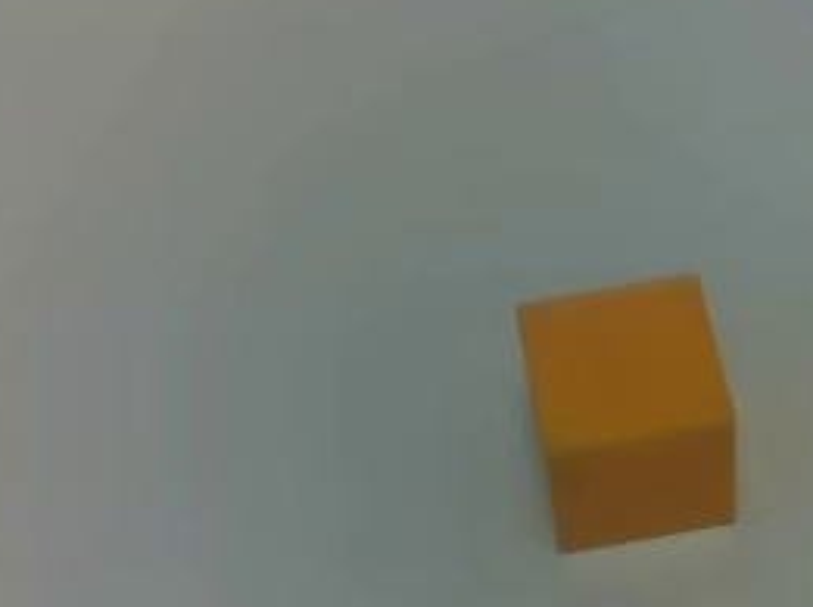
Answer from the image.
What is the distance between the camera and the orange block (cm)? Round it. 37 centimeters
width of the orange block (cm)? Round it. 4 centimeters
